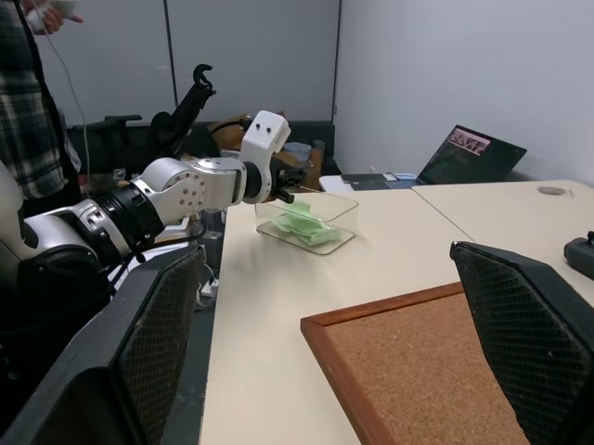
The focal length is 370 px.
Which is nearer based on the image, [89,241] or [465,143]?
[89,241]

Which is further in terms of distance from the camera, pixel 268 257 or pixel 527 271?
pixel 268 257

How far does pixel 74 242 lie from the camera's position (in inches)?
12.02

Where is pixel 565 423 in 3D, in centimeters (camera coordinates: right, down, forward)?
(4.7, 3.4, 6.1)

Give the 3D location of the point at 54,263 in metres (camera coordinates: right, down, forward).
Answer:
(-0.188, 0.032, 0.284)

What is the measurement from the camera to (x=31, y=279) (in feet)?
0.910

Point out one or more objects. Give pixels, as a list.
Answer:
- plaid sleeve [27,92]

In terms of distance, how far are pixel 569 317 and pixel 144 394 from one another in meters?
0.075

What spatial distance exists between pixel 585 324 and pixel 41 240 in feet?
1.109

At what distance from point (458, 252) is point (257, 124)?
393mm

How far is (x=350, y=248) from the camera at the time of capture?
1.762 ft

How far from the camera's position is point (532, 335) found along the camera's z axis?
0.069 meters

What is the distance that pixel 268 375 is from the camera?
12.77 inches

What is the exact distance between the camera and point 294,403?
294mm

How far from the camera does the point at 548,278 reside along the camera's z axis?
72mm

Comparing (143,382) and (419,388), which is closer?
(143,382)

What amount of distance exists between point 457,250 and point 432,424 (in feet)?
0.689

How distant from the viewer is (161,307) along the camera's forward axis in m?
0.071
